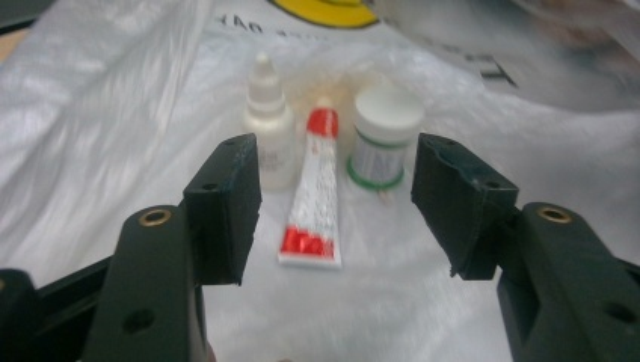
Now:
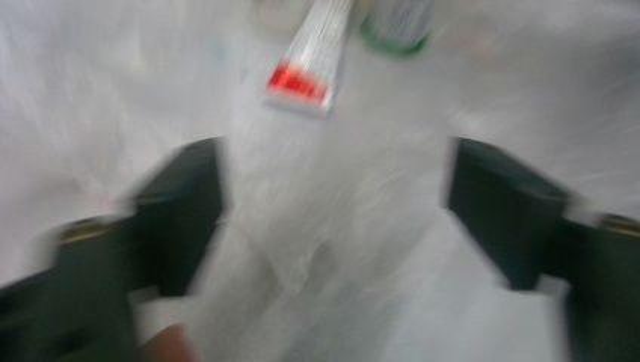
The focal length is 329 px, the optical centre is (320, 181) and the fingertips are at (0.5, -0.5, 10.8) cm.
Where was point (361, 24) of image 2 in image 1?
[346, 162]
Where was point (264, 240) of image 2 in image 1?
out of view
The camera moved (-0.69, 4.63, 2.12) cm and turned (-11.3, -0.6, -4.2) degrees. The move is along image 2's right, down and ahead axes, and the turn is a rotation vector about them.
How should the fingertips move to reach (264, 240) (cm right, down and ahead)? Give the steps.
Match in image 1: out of view, so can't triangulate
Estimated depth ≈ 12.7 cm
Right of the camera = (x - centre x) * depth / focal length = (264 - 320) * 12.7 / 329 = -2.2 cm
Down from the camera = (y - centre y) * depth / focal length = (240 - 181) * 12.7 / 329 = 2.3 cm
Offset = (right, down, depth) - fingertips = (-2.2, 2.3, 12.7) - (0.5, -0.5, 10.8) = (-2.7, 2.8, 1.9) cm
Would the fingertips close on that exact spot? no
